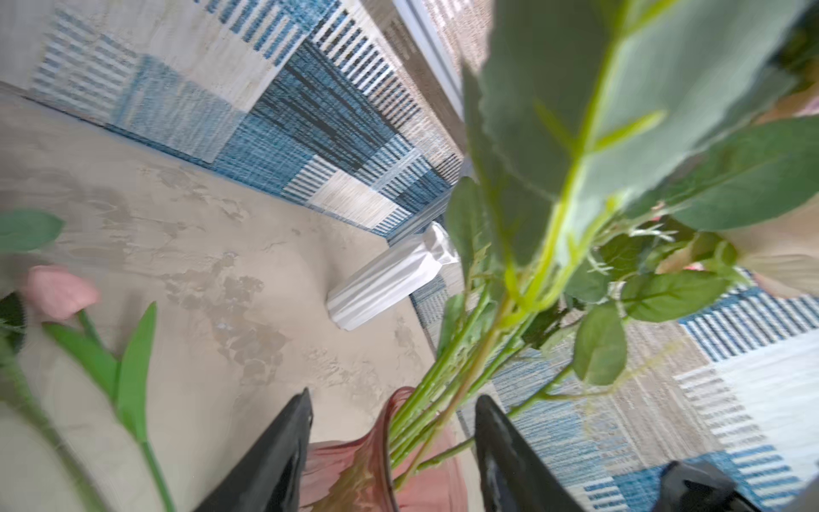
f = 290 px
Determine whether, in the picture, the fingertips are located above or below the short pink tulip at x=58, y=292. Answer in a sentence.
The fingertips appear below the short pink tulip at x=58, y=292 in the picture.
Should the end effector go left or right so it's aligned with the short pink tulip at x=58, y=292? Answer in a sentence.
In this image, the short pink tulip at x=58, y=292 sits on the gripper's left.
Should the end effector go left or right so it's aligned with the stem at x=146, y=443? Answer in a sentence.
In this image, the stem at x=146, y=443 sits on the gripper's left.
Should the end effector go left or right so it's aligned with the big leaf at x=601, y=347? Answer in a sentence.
In this image, the big leaf at x=601, y=347 sits on the gripper's right.
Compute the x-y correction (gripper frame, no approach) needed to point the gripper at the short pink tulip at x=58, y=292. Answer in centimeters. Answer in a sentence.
The alignment correction needed for the short pink tulip at x=58, y=292 in gripper coordinates is 27.5 cm to the left and 4.7 cm down.
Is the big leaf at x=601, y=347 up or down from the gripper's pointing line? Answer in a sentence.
To aim directly at the big leaf at x=601, y=347, the end effector must shift, in its own frame, down.
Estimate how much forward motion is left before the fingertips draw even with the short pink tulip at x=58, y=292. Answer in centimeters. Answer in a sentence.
Moving straight along its axis, the tool tip reaches the level of the short pink tulip at x=58, y=292 after 13.0 cm.
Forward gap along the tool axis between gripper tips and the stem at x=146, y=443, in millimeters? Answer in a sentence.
In the gripper's forward direction, the gap from the tips to the stem at x=146, y=443 measures 89 mm.
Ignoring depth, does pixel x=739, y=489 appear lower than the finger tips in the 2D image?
Yes.
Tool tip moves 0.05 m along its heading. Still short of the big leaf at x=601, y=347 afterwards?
Yes.
